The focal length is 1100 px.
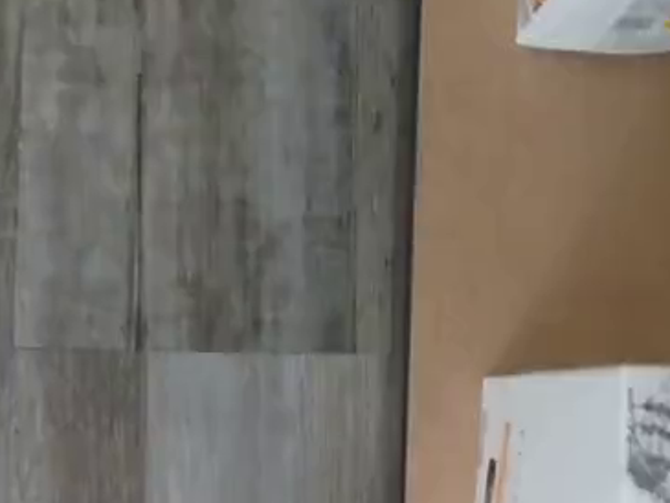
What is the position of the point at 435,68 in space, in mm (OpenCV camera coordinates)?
(34, -61, 377)

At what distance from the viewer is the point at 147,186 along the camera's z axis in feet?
1.461

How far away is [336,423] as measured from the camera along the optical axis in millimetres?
434

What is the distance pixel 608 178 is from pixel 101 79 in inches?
8.11

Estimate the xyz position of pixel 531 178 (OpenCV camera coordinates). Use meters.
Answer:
(0.066, -0.024, 0.372)

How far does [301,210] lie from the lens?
445 mm

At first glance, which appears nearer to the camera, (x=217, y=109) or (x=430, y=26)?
(x=430, y=26)

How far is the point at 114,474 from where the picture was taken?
0.430 meters

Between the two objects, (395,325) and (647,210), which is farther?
(395,325)

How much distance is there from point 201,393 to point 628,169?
0.183 m

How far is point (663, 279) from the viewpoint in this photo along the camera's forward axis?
0.368 meters

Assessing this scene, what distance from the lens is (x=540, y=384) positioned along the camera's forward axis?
258 mm

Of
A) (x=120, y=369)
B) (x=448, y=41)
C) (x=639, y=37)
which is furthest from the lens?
(x=120, y=369)

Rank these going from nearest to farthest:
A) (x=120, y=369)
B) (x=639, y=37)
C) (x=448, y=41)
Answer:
(x=639, y=37)
(x=448, y=41)
(x=120, y=369)

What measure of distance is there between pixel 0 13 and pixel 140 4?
0.056 meters

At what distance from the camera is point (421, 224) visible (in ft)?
1.218

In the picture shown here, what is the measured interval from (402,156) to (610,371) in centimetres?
26.4

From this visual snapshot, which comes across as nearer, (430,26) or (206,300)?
(430,26)

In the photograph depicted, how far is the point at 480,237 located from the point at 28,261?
0.605ft

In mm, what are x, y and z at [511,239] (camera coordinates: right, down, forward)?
(59, -4, 369)

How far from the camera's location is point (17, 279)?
0.439 m

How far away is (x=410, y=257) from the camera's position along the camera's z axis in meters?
0.377

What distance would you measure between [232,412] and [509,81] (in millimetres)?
166
